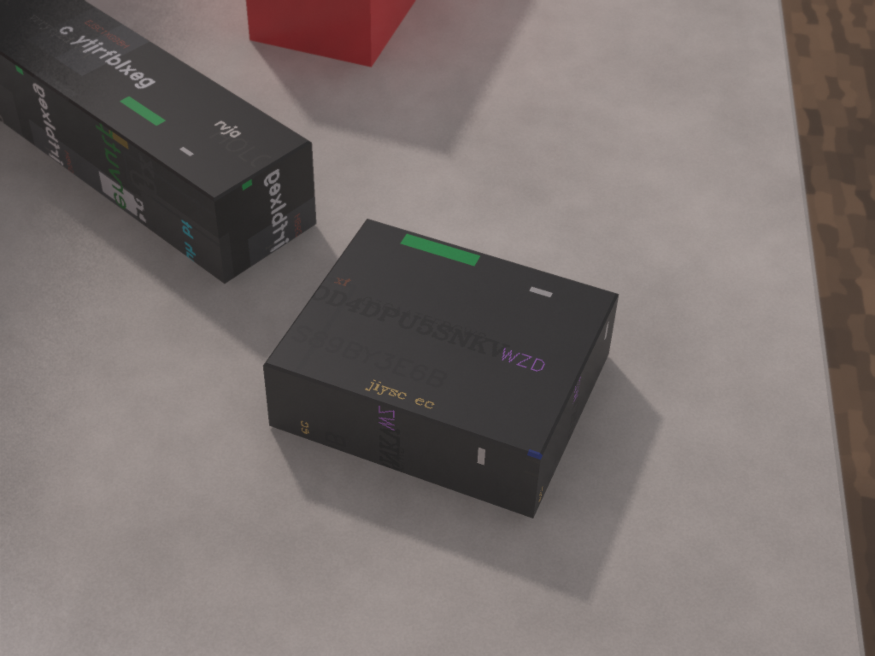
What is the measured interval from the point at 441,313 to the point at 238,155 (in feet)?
0.298

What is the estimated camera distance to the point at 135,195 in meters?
0.454

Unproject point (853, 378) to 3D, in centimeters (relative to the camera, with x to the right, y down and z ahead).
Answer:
(44.2, 5.4, 141.5)

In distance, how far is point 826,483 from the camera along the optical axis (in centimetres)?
39.0

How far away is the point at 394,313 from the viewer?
39.6 cm

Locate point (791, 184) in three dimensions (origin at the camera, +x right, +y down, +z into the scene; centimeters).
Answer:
(13.0, -5.3, 48.7)

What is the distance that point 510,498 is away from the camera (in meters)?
0.376

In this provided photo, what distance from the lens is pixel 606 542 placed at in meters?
0.374

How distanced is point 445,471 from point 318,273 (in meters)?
0.100

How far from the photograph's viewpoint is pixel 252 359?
420mm

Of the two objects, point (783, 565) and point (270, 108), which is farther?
point (270, 108)

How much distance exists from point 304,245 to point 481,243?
6.1cm

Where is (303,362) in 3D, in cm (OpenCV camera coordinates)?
(-3.8, 1.0, 38.1)

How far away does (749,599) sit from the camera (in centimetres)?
36.2

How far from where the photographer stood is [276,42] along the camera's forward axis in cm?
53.9

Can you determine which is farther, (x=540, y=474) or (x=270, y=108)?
(x=270, y=108)

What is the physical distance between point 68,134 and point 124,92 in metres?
0.028

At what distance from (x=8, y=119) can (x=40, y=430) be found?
151 millimetres

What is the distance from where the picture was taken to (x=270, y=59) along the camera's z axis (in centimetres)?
53.4

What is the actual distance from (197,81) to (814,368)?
0.228 meters
